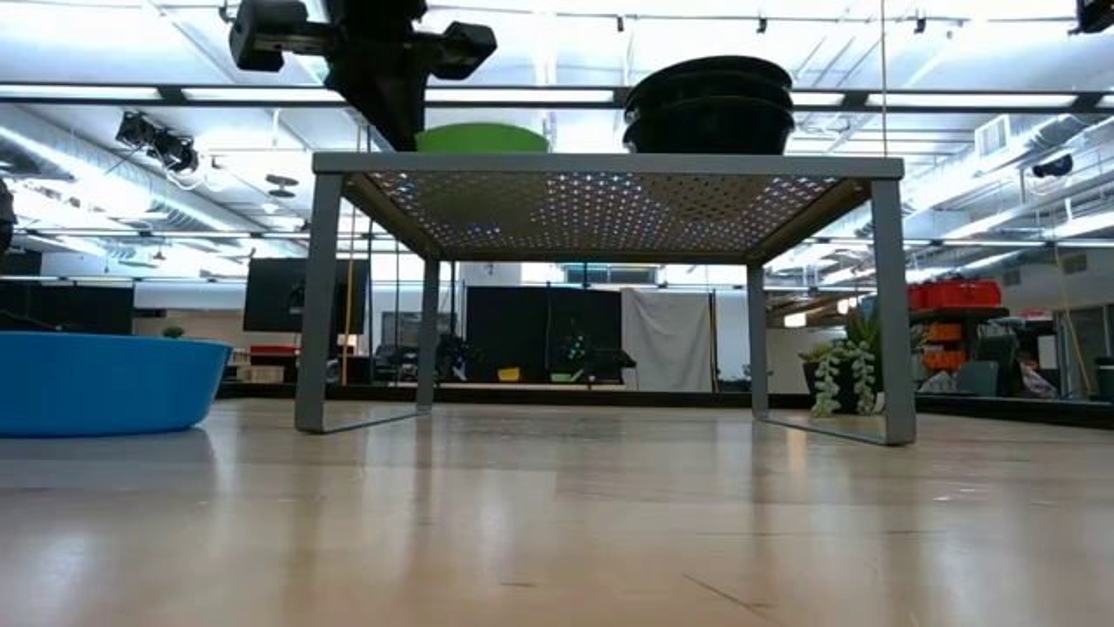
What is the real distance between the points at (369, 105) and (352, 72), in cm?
2.3
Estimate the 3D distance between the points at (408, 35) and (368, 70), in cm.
4.8
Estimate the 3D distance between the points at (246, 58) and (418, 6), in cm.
12.0
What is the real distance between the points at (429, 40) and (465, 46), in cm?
3.3
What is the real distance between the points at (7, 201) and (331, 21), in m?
0.271
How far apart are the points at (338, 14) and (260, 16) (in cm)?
6.8
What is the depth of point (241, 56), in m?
0.348
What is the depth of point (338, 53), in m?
0.376
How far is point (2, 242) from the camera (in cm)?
41.1
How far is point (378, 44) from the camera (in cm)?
37.1
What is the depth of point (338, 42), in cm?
37.4
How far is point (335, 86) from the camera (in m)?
0.400
